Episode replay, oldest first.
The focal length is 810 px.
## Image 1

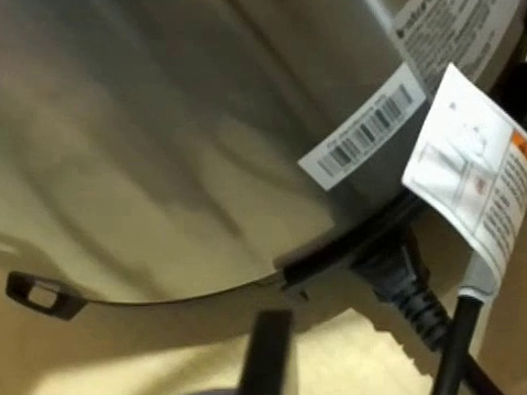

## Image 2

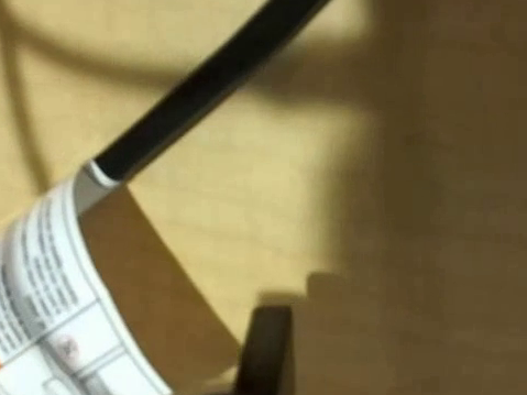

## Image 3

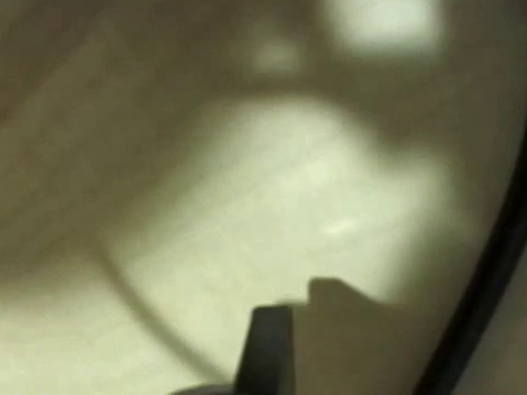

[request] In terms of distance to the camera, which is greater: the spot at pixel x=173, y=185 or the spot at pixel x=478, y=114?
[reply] the spot at pixel x=173, y=185
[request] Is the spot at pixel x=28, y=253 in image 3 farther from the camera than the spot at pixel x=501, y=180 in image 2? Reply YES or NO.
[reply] YES
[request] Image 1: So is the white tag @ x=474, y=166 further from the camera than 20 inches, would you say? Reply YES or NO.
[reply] NO
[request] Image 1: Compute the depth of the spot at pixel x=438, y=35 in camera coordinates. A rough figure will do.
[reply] about 9 inches
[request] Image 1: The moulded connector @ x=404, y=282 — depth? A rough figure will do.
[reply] about 10 inches
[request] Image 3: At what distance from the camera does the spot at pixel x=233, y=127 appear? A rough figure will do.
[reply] about 7 inches
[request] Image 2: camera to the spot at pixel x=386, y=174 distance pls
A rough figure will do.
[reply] about 7 inches
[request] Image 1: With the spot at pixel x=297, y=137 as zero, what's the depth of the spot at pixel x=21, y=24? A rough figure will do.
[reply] about -2 inches
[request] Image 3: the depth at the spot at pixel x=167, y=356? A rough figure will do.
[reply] about 8 inches
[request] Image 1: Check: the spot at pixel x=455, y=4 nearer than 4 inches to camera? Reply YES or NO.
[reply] NO
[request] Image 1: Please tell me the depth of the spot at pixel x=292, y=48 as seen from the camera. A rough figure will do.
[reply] about 8 inches
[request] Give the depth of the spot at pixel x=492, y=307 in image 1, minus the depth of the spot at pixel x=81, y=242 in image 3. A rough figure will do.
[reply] 3 inches
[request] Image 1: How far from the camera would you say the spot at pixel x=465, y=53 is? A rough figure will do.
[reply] about 9 inches
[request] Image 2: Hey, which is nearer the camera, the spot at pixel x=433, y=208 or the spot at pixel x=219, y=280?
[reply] the spot at pixel x=433, y=208
